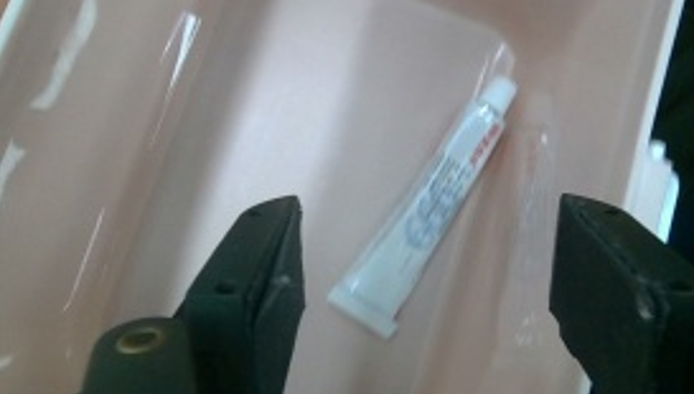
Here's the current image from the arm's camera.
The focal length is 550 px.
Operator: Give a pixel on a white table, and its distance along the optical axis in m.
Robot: I can't tell, because I don't see any white table.
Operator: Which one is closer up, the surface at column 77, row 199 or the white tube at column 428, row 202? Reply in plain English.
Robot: In the depth comparison of the surface at column 77, row 199 and the white tube at column 428, row 202, the closer one is the surface at column 77, row 199.
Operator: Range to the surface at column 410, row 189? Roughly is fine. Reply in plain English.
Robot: The depth of the surface at column 410, row 189 is 0.26 metres.
